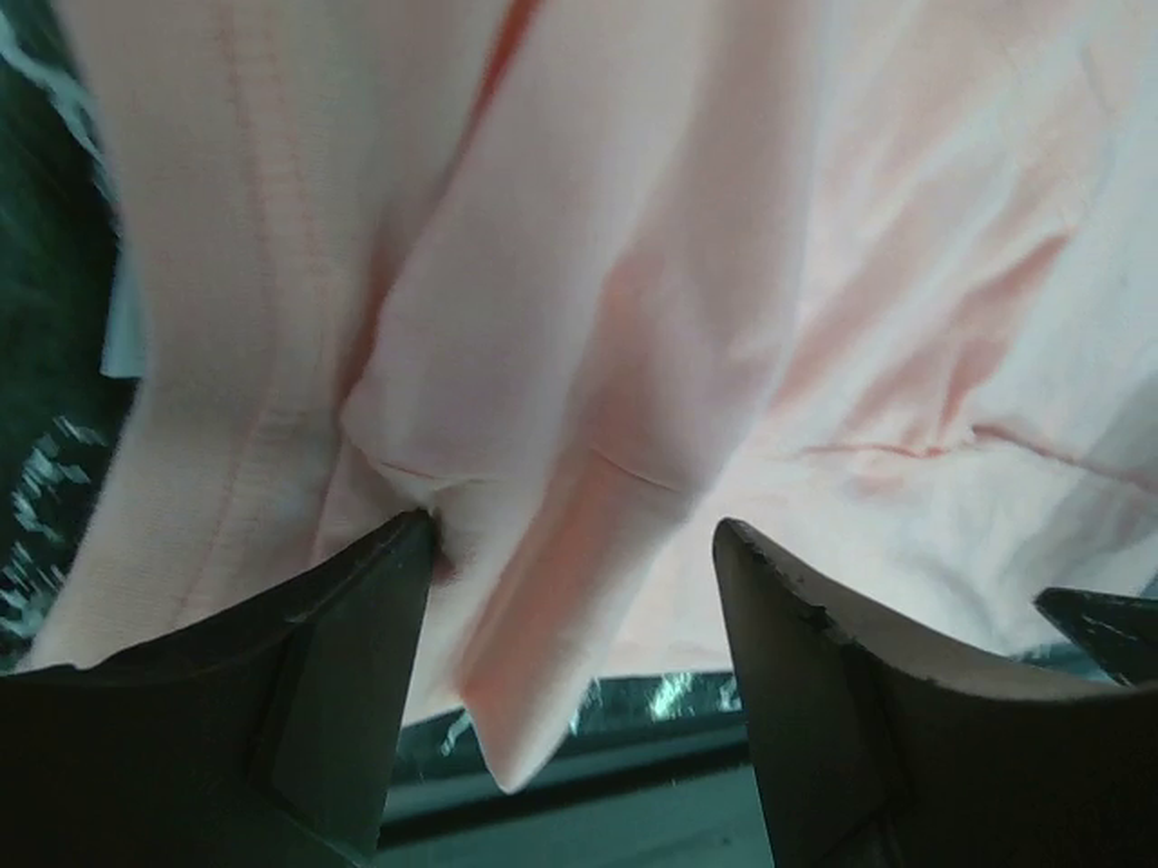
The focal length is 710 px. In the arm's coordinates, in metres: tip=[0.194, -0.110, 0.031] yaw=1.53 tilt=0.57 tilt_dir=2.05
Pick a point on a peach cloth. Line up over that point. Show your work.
Peach cloth: at (793, 266)
Going straight down, the gripper lands at: (542, 494)
Gap right in the image ~ 0.056 m
Gap up in the image ~ 0.046 m
Image right, in the arm's axes = (cos(yaw), sin(yaw)) = (cos(1.53), sin(1.53)) = (0.041, 0.999)
Image up, in the arm's axes = (-sin(yaw), cos(yaw)) = (-0.999, 0.041)
Move = gap right * image right + gap up * image up = 0.056 * (0.041, 0.999) + 0.046 * (-0.999, 0.041) = (-0.044, 0.058) m
Target = tip + move = (0.194, -0.110) + (-0.044, 0.058) = (0.150, -0.052) m
Length of the move = sqrt((-0.044)**2 + 0.058**2) = 0.073 m
Lined up to begin with (within 0.02 m)? 0.073 >= 0.02, so no
